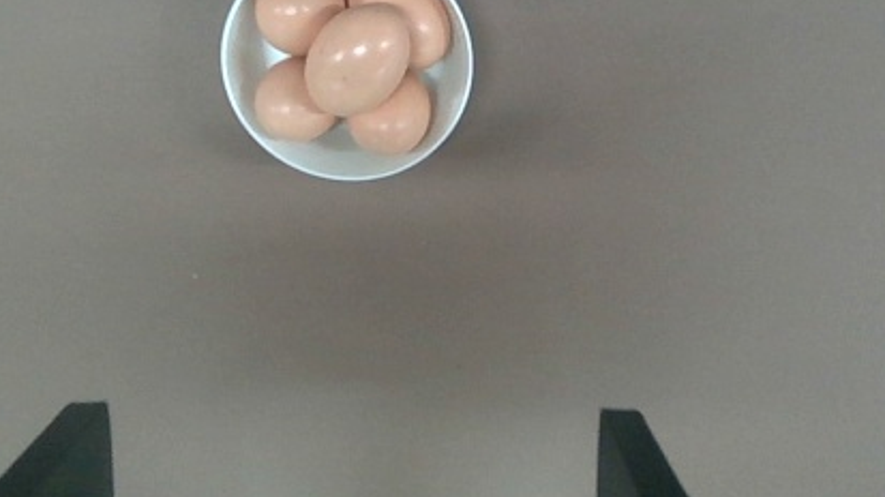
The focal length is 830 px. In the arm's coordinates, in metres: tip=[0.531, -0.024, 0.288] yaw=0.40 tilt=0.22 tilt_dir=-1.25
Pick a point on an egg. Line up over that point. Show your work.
Egg: pixel (361, 50)
Where the gripper would land: (396, 92)
Offset right in the picture ≈ -0.014 m
Offset up in the picture ≈ 0.022 m
Picture right, in the arm's axes = (cos(yaw), sin(yaw)) = (cos(0.40), sin(0.40)) = (0.921, 0.389)
Picture up, in the arm's axes = (-sin(yaw), cos(yaw)) = (-0.389, 0.921)
Move = offset right × picture right + offset up × picture up = -0.014 × (0.921, 0.389) + 0.022 × (-0.389, 0.921) = (-0.021, 0.015) m
New position = tip + move = (0.531, -0.024) + (-0.021, 0.015) = (0.510, -0.009) m
Length of the move = √((-0.021)² + 0.015²) = 0.026 m
Lined up already (within 0.02 m)? 0.026 ≥ 0.02, so no
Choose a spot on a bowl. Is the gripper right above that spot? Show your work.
Bowl: pixel (333, 157)
Where the gripper would land: (396, 92)
Offset right in the picture ≈ -0.033 m
Offset up in the picture ≈ -0.042 m
Picture right, in the arm's axes = (cos(yaw), sin(yaw)) = (cos(0.40), sin(0.40)) = (0.921, 0.389)
Picture up, in the arm's axes = (-sin(yaw), cos(yaw)) = (-0.389, 0.921)
Move = offset right × picture right + offset up × picture up = -0.033 × (0.921, 0.389) + (-0.042) × (-0.389, 0.921) = (-0.014, -0.052) m
New position = tip + move = (0.531, -0.024) + (-0.014, -0.052) = (0.517, -0.076) m
Length of the move = √((-0.014)² + (-0.052)²) = 0.054 m
Lined up (within 0.02 m)? 0.054 ≥ 0.02, so no
